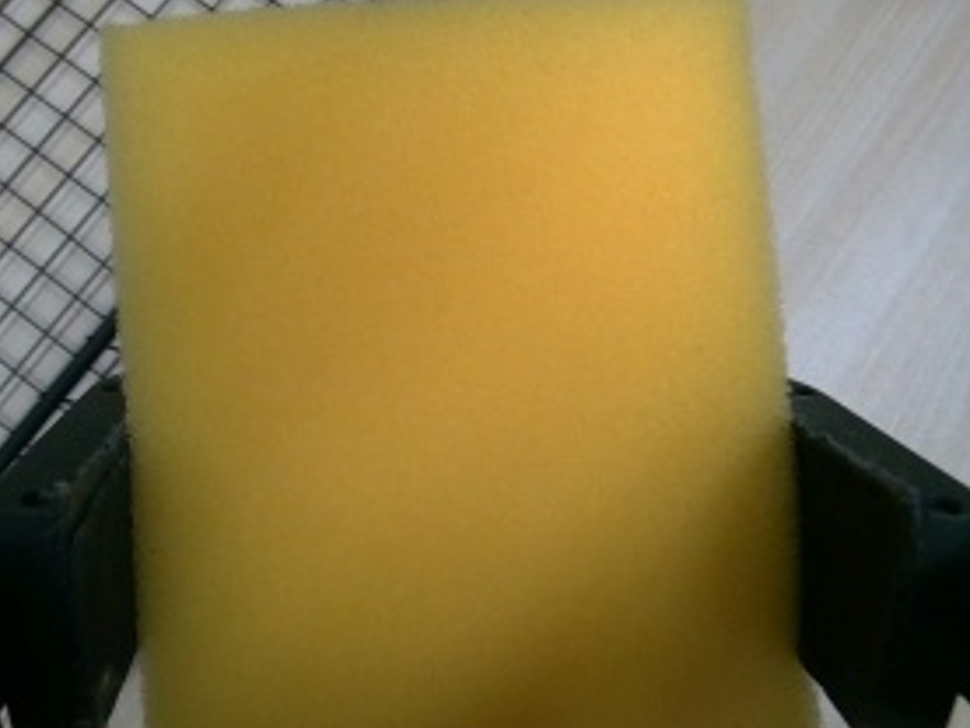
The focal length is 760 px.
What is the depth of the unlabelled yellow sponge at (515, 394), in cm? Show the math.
Actual span ≈ 6.8 cm
Opposite edges: (131, 420), (781, 377)
Span in pixels = √((781 - 131)² + (420 - 377)²) = 651 px
Distance from the camera = focal length × actual span / span in pixels = 760 × 6.8 / 651 = 7.9 cm
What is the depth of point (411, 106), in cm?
7.4
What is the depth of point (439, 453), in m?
0.075
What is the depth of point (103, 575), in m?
0.073
